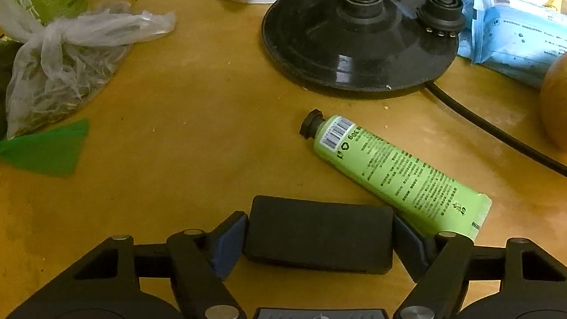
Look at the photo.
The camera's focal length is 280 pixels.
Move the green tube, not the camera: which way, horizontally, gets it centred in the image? left
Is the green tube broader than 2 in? no
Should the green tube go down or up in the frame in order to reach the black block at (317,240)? down
